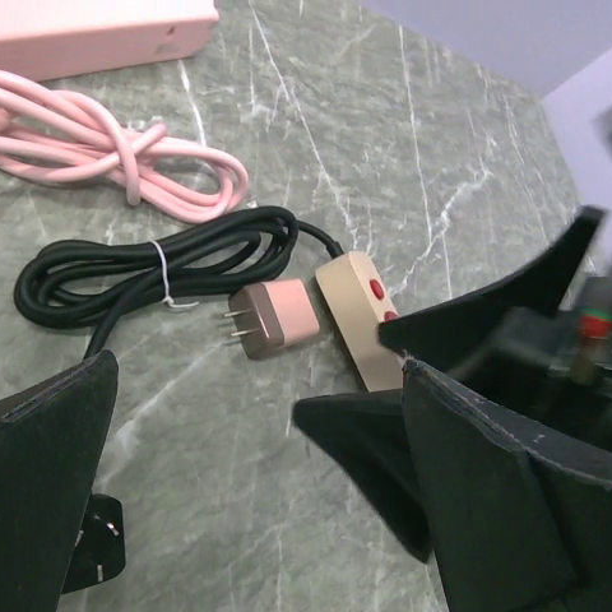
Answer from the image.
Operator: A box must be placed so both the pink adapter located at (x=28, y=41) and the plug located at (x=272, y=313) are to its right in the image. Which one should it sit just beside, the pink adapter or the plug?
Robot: The pink adapter.
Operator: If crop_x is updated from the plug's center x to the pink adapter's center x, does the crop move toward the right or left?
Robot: Left.
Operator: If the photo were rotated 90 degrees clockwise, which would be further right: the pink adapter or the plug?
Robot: The pink adapter.
